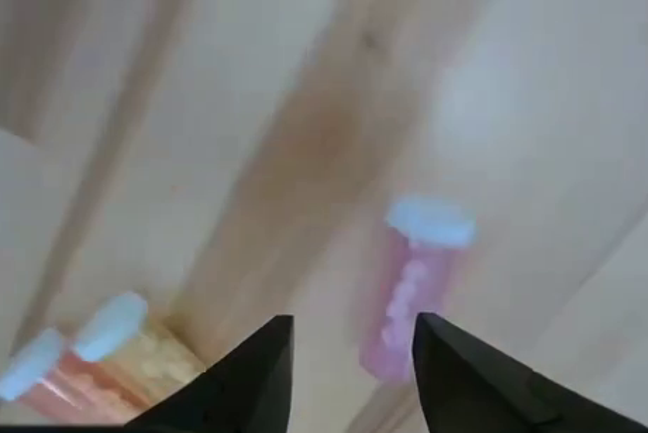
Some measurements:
To slide the white cap at (114, 325) horizontally in the image until it touches the pink bottle at (430, 227), which way does the white cap at (114, 325) move, left or right? Format: JSON
Answer: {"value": "right"}
If this photo were flipped vertically, which side of the white cap at (114, 325) would the pink bottle at (430, 227) appear on, left or right? Format: JSON
Answer: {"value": "right"}
